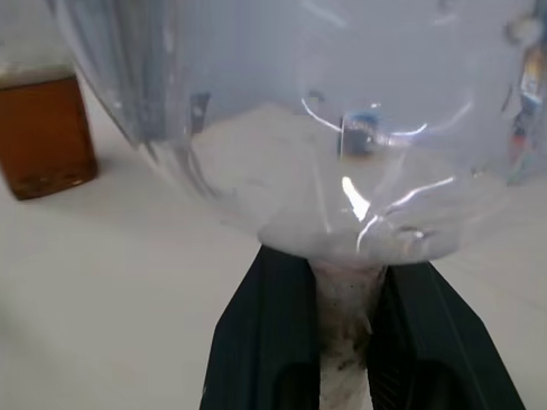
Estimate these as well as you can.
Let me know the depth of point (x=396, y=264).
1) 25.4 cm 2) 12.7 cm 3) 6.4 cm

3

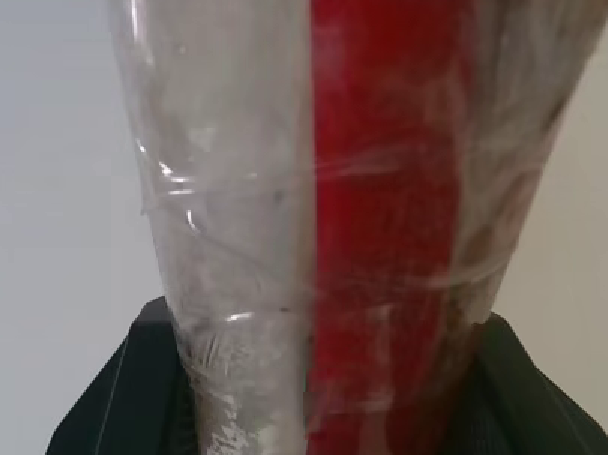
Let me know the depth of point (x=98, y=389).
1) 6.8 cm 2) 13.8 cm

1

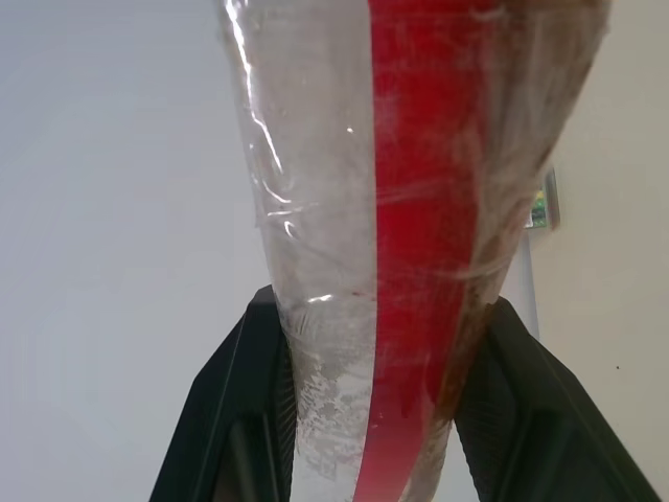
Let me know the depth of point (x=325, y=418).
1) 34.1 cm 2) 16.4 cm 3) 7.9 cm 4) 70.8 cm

3

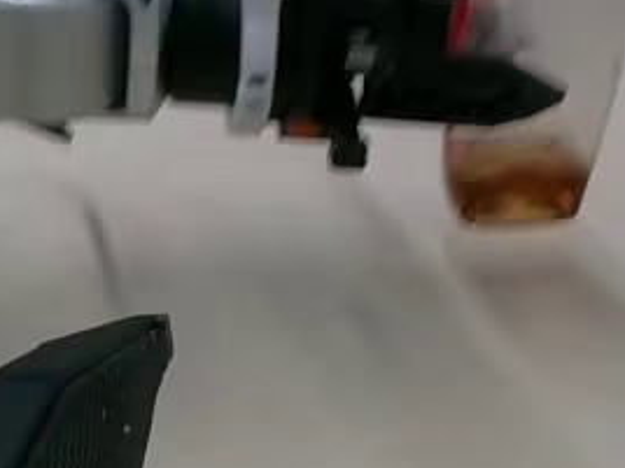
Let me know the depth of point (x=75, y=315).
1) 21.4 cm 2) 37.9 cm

2

